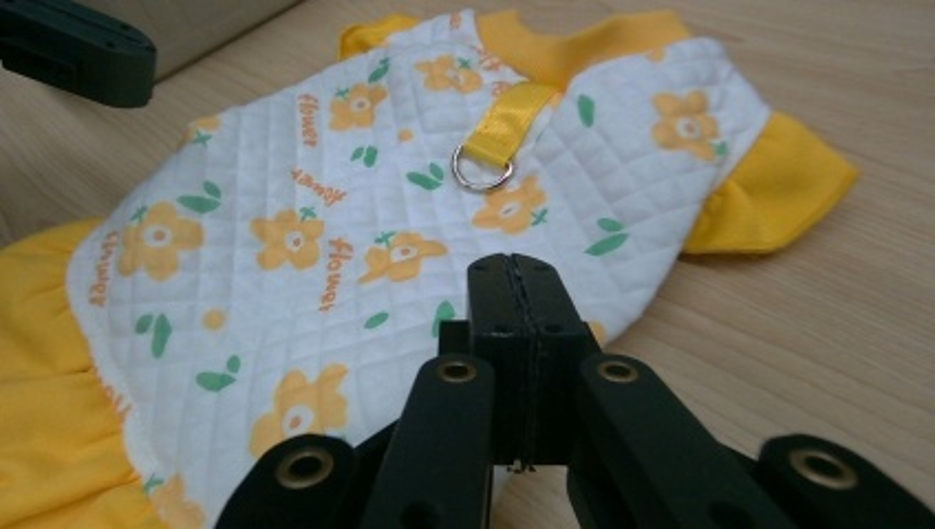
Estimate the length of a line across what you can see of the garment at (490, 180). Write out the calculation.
True size: about 24.8 cm
Opposite edges: (94, 363), (733, 68)
Size in pixels = sqrt((733 - 94)^2 + (363 - 68)^2) = 704 px
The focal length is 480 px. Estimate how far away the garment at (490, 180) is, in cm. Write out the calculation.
Distance from the camera = focal length * true size / size in pixels = 480 * 24.8 / 704 = 16.9 cm
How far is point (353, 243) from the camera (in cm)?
17.0
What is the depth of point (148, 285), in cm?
16.7
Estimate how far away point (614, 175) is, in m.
0.162
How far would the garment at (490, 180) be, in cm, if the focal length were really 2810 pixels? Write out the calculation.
Distance from the camera = focal length * true size / size in pixels = 2810 * 24.8 / 704 = 99.0 cm
